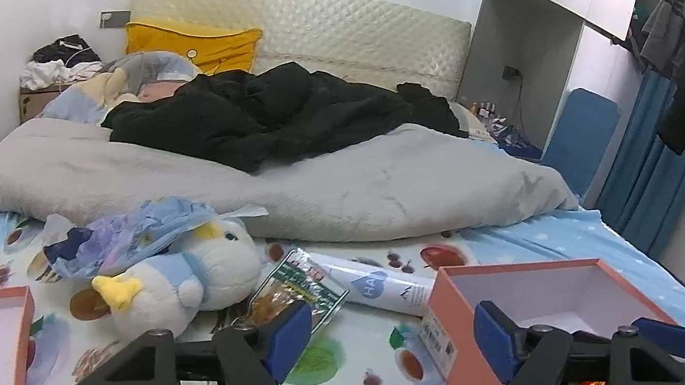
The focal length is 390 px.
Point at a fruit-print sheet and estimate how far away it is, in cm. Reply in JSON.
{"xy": [366, 364], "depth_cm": 47.1}
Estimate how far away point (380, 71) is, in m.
1.977
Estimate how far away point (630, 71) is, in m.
2.048
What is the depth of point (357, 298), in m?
0.549
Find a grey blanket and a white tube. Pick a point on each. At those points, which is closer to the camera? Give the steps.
Grey blanket: at (413, 181), depth: about 82.7 cm
White tube: at (375, 286), depth: about 54.8 cm
Depths: 54.8 < 82.7
Answer: white tube
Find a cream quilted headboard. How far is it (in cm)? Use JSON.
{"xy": [355, 37], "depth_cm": 185.6}
